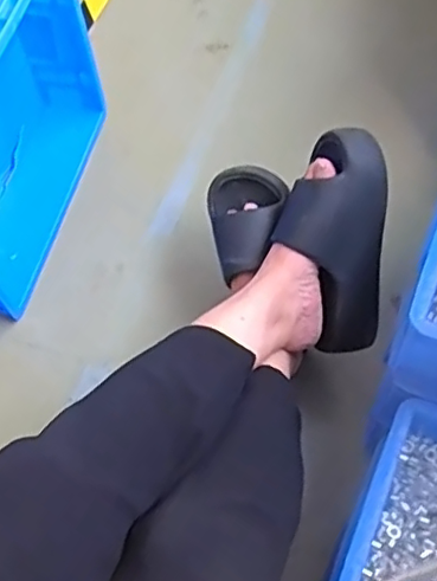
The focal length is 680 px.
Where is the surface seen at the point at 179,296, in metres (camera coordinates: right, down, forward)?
(-0.059, 0.010, 1.020)

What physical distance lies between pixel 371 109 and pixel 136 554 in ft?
2.839

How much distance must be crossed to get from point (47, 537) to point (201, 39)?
1.005m

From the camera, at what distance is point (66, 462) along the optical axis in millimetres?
504

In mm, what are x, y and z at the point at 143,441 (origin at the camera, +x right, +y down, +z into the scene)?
(-60, 122, 538)

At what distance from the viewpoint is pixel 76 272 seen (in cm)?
101.3

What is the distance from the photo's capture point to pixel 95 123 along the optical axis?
1.112m

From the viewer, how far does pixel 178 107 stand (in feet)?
3.871

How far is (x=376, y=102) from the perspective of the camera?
3.783ft

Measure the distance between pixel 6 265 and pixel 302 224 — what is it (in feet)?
1.475

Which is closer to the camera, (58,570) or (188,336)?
(58,570)

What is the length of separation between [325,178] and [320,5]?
2.081ft

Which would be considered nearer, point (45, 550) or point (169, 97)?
point (45, 550)

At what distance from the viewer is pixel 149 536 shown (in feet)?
1.585

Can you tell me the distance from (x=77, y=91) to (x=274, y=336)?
577 mm

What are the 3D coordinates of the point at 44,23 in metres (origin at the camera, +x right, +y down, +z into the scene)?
(-0.248, -0.378, 0.995)

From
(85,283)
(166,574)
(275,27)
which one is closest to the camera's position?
(166,574)

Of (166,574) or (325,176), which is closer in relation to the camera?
(166,574)

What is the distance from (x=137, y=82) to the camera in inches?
46.33

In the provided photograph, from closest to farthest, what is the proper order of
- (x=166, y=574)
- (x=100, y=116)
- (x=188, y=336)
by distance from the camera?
(x=166, y=574)
(x=188, y=336)
(x=100, y=116)

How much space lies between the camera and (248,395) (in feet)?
2.144

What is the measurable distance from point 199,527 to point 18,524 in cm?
13.0

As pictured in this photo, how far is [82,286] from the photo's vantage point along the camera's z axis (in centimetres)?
100.8
